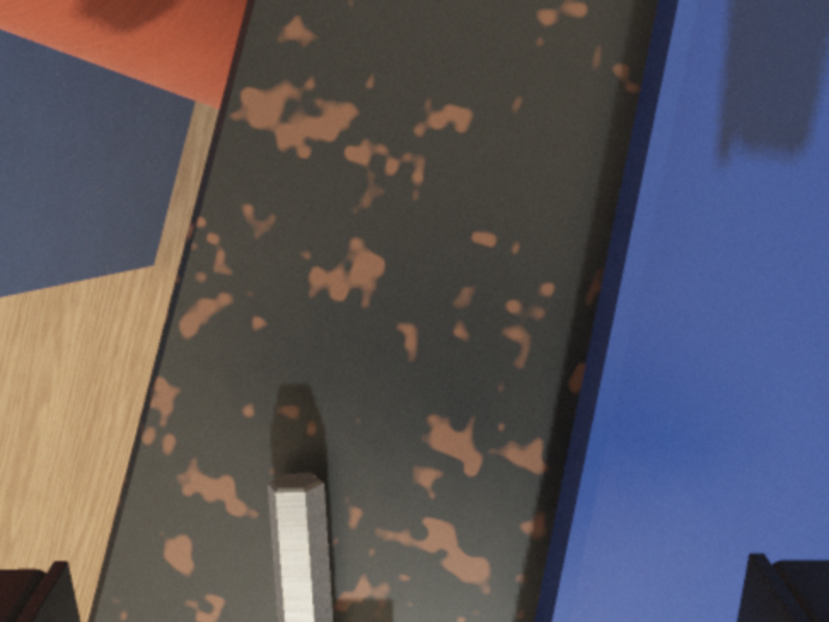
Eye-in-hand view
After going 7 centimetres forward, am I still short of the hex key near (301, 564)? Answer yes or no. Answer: no
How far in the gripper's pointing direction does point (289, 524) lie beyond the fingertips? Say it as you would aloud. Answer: three centimetres
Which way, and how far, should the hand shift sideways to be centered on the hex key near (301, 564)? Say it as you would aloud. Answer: left by two centimetres
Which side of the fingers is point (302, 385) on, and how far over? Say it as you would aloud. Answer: left by two centimetres
